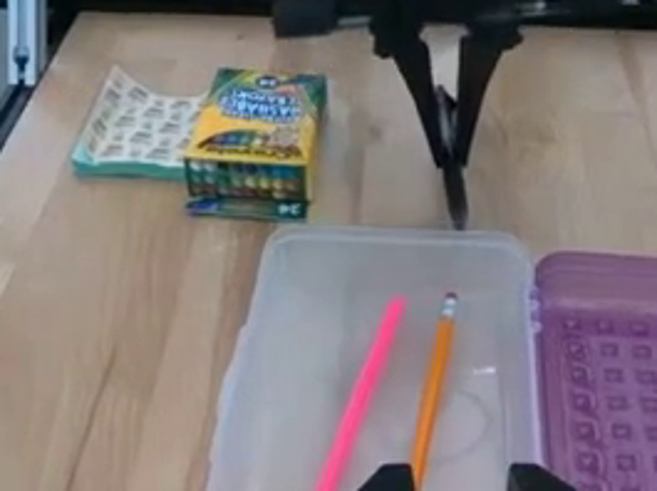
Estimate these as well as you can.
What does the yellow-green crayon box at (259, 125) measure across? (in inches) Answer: Around 2.8in, I'd say.
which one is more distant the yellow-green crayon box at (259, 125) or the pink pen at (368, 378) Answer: The yellow-green crayon box sits farther back.
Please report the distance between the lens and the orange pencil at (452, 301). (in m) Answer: I'd estimate 0.419m.
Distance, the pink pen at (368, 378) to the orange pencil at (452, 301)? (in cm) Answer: I get 6.6cm.
